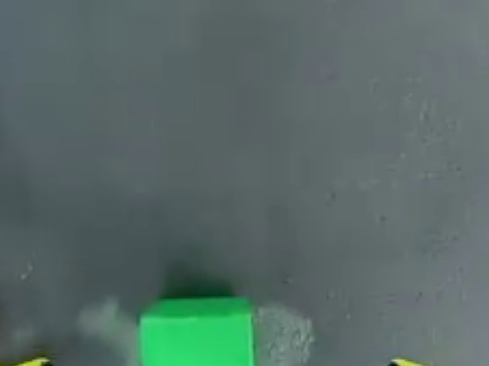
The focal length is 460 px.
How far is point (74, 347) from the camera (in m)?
0.14
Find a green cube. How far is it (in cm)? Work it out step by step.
Position in the image: (195, 341)
Edges: (141, 361), (251, 357)
Size in pixels = √((251 − 141)² + (361 − 357)²) = 110 px
Physical size ≈ 2.9 cm
Distance from the camera = focal length × physical size ÷ size in pixels = 460 × 2.9 ÷ 110 = 12.1 cm
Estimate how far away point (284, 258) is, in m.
0.14
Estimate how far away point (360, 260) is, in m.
0.14
